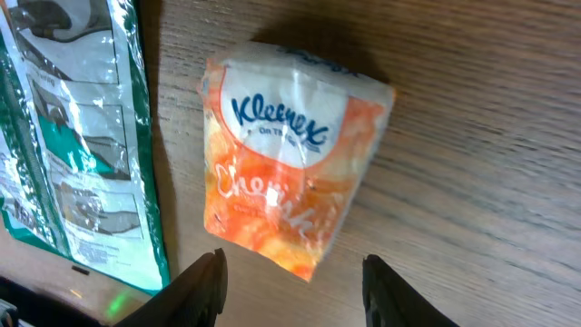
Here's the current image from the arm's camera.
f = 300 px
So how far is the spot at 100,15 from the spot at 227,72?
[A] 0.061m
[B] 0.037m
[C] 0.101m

A

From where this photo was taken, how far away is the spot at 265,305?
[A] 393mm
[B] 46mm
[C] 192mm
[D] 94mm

C

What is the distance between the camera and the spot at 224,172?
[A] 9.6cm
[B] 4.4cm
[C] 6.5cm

A

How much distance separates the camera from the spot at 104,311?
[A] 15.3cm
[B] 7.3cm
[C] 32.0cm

C

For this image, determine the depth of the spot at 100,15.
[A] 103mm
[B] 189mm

A

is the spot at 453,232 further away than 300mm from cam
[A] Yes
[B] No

B

